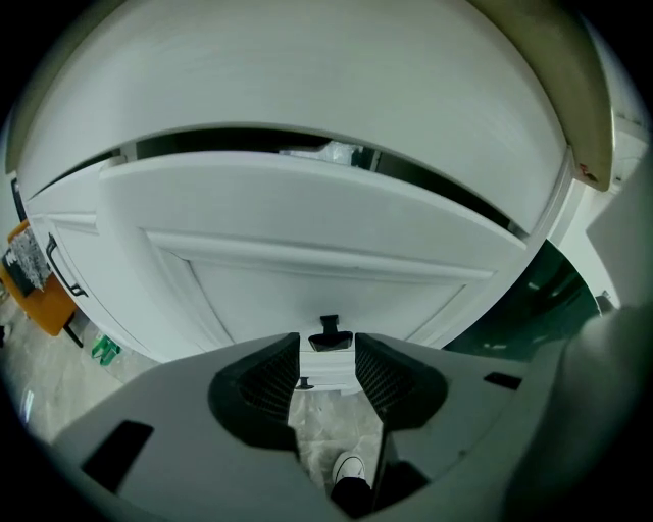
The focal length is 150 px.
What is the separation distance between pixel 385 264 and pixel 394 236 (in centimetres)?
1.5

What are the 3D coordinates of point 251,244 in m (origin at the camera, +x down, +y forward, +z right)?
(-0.007, 0.061, -0.032)

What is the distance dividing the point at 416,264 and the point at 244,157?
0.300 ft

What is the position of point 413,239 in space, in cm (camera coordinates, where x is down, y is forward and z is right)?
(-1.0, 6.7, 4.1)

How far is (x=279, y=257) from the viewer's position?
64mm

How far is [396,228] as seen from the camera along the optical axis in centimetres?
6.2

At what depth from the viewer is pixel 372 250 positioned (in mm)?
68

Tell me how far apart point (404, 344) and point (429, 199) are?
0.07 meters

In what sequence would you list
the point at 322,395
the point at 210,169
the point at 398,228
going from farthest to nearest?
the point at 322,395 > the point at 398,228 > the point at 210,169

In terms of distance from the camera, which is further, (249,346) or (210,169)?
(249,346)

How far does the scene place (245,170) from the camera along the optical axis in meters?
0.04

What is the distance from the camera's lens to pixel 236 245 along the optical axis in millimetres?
60

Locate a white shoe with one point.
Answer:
(351,469)

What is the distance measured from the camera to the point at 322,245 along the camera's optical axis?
65mm

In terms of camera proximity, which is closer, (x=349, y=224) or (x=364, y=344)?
(x=349, y=224)

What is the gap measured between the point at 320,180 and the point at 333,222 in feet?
0.06

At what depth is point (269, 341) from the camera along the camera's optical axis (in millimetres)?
75

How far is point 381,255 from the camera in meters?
0.07
